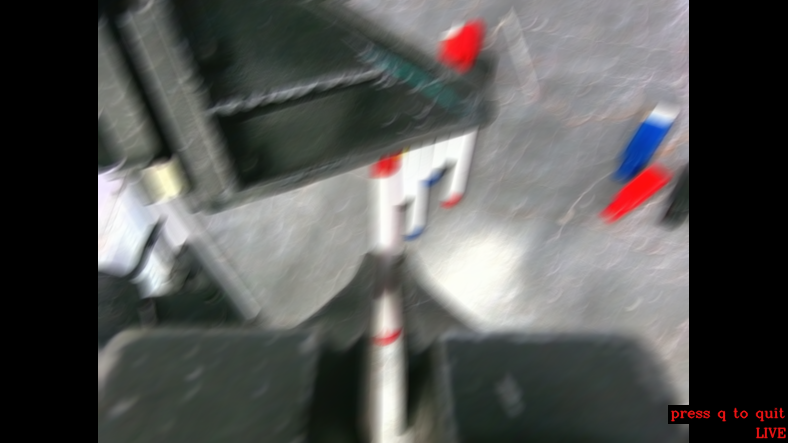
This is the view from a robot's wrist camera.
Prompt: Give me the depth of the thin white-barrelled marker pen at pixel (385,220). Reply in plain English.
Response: Along the camera's viewing axis, the thin white-barrelled marker pen at pixel (385,220) is 0.138 m out.

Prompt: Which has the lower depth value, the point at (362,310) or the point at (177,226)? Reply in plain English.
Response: Checking the point at (362,310) against the point at (177,226), the one with less depth is the point at (362,310).

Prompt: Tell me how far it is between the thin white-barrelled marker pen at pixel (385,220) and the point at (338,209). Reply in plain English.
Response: Straight-line distance, the thin white-barrelled marker pen at pixel (385,220) to the point at (338,209): 0.185 m.

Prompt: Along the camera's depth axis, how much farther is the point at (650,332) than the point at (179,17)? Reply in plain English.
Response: With the point at (179,17) set to zero depth, the point at (650,332) sits at 0.108 m.

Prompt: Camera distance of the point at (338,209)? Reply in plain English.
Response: The range from the camera to the point at (338,209) is 0.317 m.

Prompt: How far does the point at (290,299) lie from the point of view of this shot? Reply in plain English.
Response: Seen from the camera, the point at (290,299) lies at a depth of 0.339 m.

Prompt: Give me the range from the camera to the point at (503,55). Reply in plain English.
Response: The depth of the point at (503,55) is 0.249 m.

